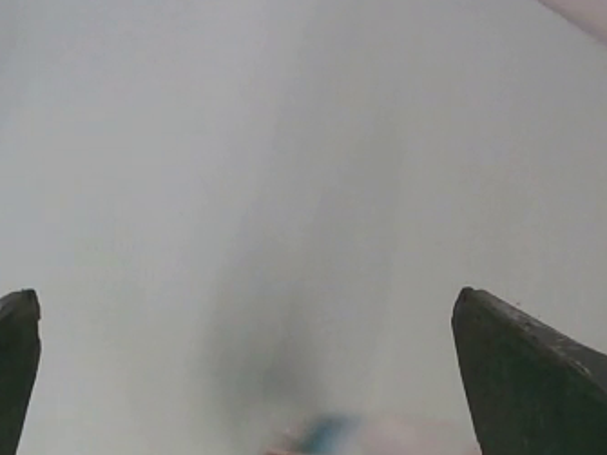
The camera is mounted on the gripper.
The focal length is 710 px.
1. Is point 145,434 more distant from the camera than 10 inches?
yep
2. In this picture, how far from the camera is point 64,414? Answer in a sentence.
I'd estimate 13.8 inches.
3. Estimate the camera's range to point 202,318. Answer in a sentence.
It's about 15.7 inches away.
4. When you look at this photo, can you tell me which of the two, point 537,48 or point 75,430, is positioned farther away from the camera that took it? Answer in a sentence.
That would be point 537,48.
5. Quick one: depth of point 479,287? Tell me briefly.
Maybe 19.8 inches.
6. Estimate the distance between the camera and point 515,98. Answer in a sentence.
I'd estimate 22.0 inches.
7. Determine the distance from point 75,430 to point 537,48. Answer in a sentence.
It comes to 18.0 inches.
